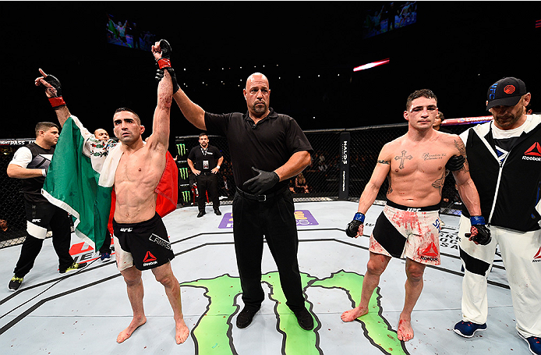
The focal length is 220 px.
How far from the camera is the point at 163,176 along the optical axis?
1919 mm

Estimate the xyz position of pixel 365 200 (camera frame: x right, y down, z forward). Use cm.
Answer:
(74, 17, 171)

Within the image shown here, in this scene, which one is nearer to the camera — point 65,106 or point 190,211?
point 65,106

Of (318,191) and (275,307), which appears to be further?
(318,191)

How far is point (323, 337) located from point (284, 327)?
31 cm

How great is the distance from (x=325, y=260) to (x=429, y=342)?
137 cm

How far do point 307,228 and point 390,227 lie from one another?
243 centimetres

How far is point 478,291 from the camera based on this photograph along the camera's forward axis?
1647 millimetres

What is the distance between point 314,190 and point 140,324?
21.3 ft

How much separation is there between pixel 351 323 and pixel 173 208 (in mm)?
1782

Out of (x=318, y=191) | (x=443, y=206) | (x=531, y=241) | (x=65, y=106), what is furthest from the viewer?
(x=318, y=191)

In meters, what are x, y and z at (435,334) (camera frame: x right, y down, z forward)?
(1.25, 1.19, 1.69)

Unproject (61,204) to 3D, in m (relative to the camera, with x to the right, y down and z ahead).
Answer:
(-1.89, 0.24, 2.02)

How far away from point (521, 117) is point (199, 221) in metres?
4.72

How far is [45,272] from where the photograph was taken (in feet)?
9.20

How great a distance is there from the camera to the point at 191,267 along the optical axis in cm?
283

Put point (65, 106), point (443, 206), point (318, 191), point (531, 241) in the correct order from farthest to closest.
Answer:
point (318, 191)
point (443, 206)
point (65, 106)
point (531, 241)

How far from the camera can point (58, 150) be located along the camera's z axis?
6.67ft

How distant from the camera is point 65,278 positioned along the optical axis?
2658 mm

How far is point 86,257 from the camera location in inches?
125

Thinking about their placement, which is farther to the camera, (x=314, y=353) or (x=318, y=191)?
(x=318, y=191)

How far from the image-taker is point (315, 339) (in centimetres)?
167

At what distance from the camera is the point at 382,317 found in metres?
1.86
